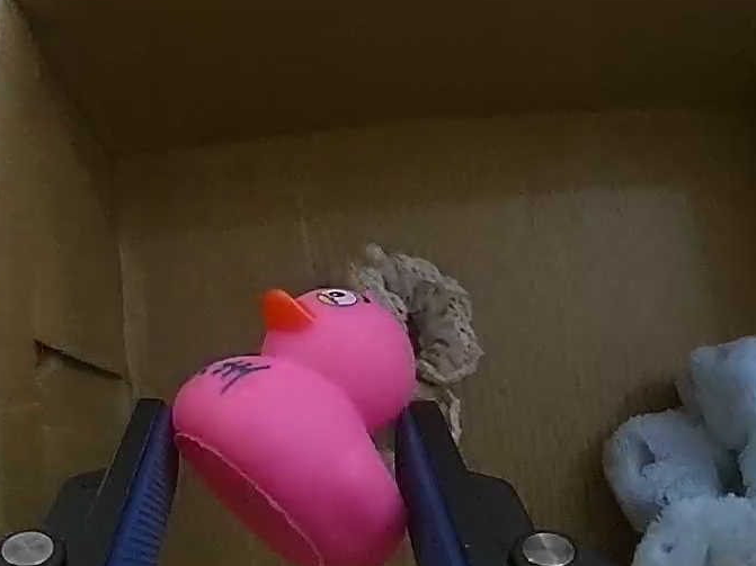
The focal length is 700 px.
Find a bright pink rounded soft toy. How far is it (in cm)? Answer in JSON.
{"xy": [278, 427], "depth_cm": 9.8}
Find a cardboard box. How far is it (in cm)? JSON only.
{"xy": [641, 77], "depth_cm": 22.1}
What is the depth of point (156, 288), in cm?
23.2
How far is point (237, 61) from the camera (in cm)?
19.4
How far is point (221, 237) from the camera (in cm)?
23.6
